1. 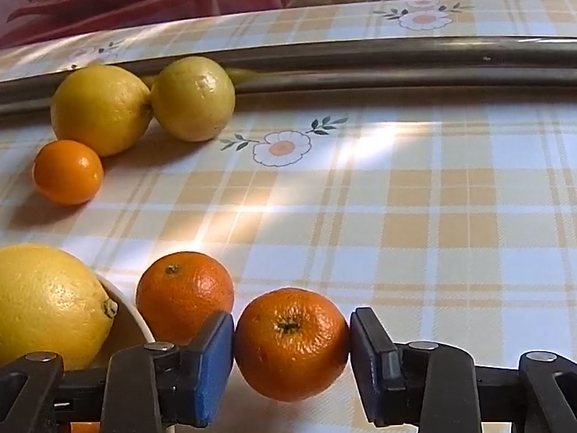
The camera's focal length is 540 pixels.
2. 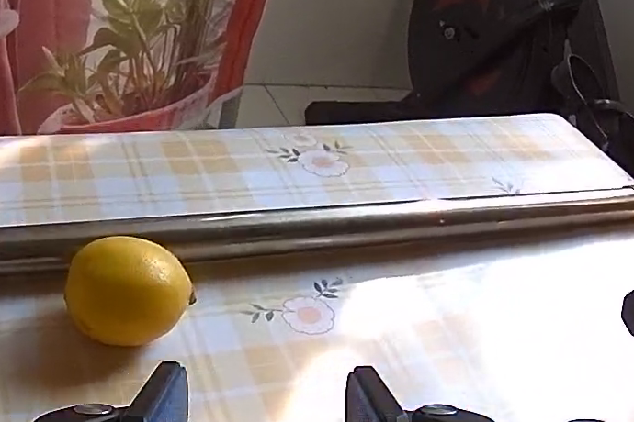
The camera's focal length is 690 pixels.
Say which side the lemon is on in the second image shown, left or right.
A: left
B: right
A
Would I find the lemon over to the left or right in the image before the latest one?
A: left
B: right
A
